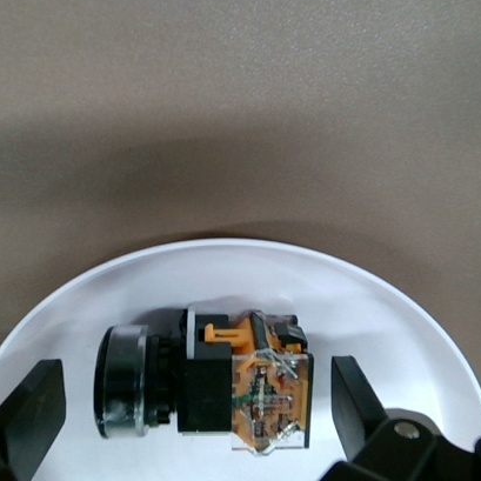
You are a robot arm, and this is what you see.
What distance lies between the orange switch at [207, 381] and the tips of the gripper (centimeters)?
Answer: Distance is 3.0 cm.
